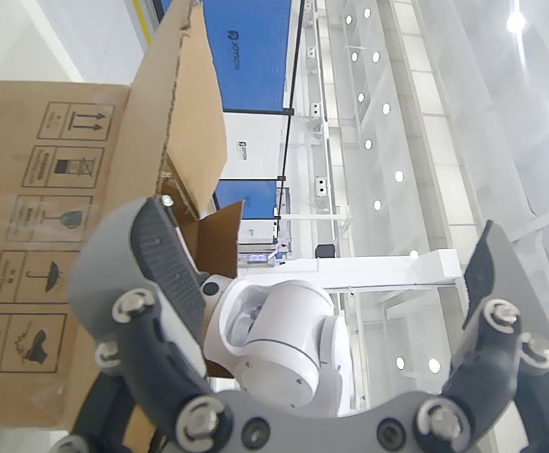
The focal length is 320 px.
For this photo, is point [499, 138] or point [69, 203] closer to the camera? -> point [69, 203]
Work out how much farther point [309, 109] lies from the camera than point [5, 29] does. (in m) Leave out the unit. -> 6.78
what is distance of point [455, 175] to the camera
(in m) Leave out the unit. -> 4.74
